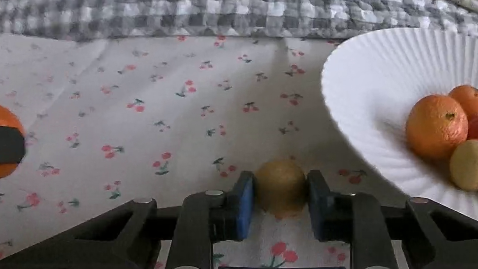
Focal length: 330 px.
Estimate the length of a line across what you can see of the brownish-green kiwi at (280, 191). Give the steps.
Actual size ≈ 2.6 cm
Endpoints: (278, 158), (283, 218)
Size in pixels = sqrt((283 - 278)^2 + (218 - 158)^2) = 60 px
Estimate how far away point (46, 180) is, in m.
0.161
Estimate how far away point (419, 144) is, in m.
0.163
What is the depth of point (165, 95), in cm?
23.8
